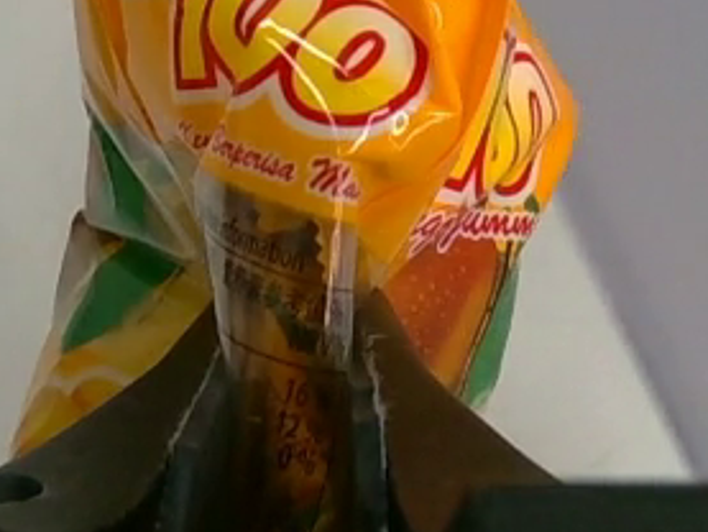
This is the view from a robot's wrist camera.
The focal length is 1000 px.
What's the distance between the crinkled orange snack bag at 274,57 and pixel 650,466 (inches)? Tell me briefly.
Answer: Somewhere around 22.9 in.
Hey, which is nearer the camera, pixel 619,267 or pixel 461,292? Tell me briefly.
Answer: Pixel 461,292.
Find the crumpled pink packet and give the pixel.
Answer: I can't tell, because I don't see any crumpled pink packet.
